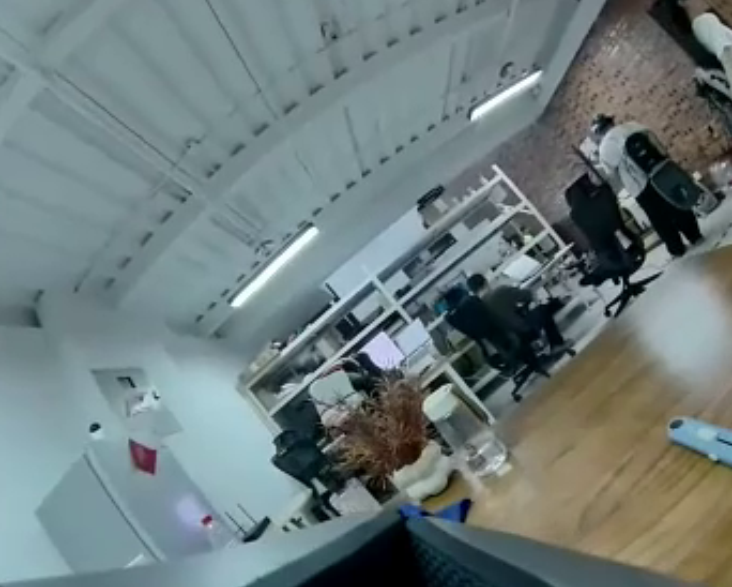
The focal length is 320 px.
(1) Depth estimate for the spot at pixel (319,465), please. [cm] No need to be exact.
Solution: approx. 244 cm
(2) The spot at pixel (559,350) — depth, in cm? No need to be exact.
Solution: approx. 248 cm
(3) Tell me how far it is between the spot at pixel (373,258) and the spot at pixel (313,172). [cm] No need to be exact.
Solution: approx. 128 cm
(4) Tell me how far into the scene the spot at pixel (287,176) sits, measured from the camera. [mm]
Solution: approx. 2986 mm
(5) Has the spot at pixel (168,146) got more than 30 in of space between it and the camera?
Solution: yep
